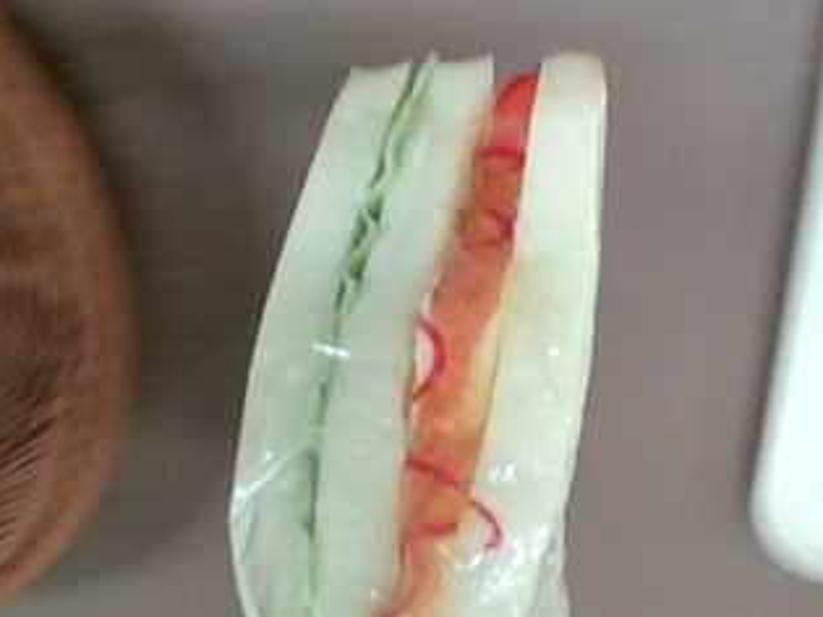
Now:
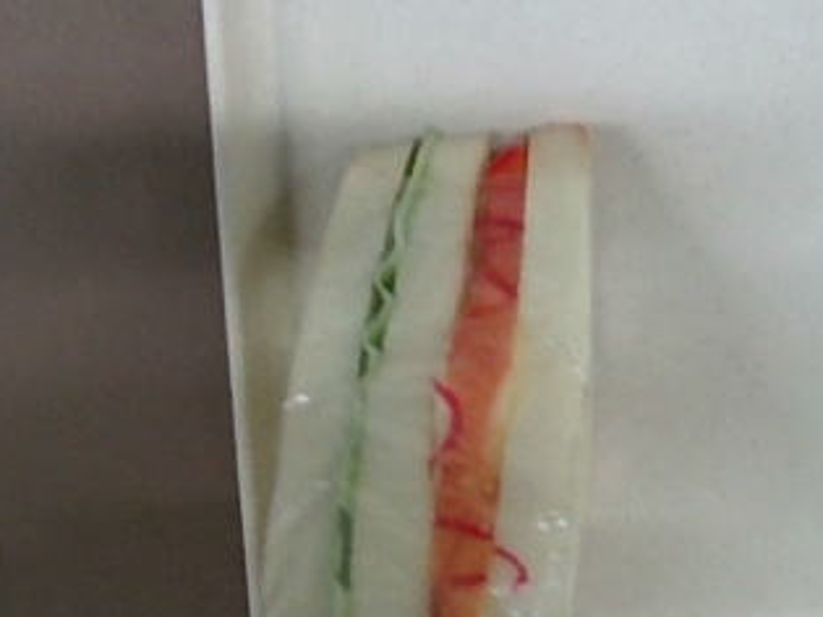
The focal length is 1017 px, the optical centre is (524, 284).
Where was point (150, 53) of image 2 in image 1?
out of view
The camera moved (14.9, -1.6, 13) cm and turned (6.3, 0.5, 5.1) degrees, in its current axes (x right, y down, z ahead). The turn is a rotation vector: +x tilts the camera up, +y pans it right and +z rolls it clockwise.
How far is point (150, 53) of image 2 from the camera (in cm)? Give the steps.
In image 1: out of view, so can't triangulate
Depth ≈ 20.9 cm
